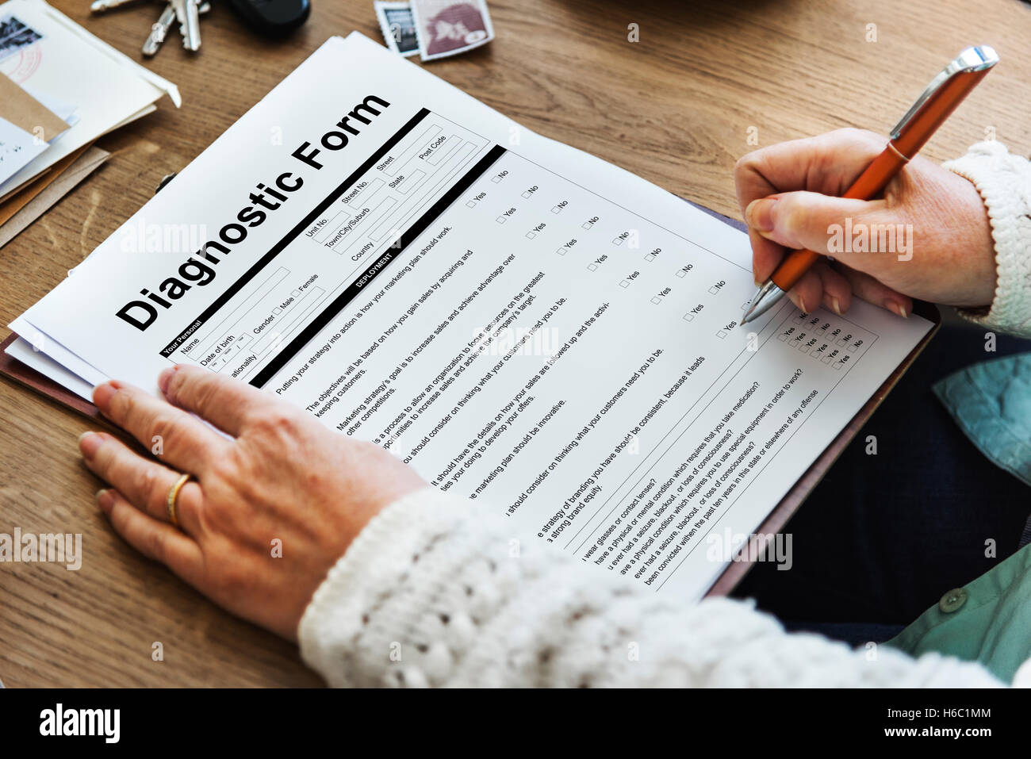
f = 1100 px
[request] What's the distance to the silver pen clip from the camera position?
(A) 61 cm
(B) 23 cm
(C) 14 cm
(D) 37 cm
[reply] (D)
[request] what is distance of the orange pen at (x=890, y=159) to the camera
(A) 19 cm
(B) 41 cm
[reply] (B)
[request] How far off is the white knit sweater sleeve at (x=550, y=621) from whoever took this picture?
(A) 54 cm
(B) 33 cm
[reply] (B)
[request] How distant is the white paper form at (x=485, y=319) from the orange pen at (x=890, y=159)?
(A) 7 cm
(B) 16 cm
[reply] (B)
[request] From where the camera stands, is the white paper form or the point at (x=685, y=65) closer?
(A) the white paper form
(B) the point at (x=685, y=65)
[reply] (A)
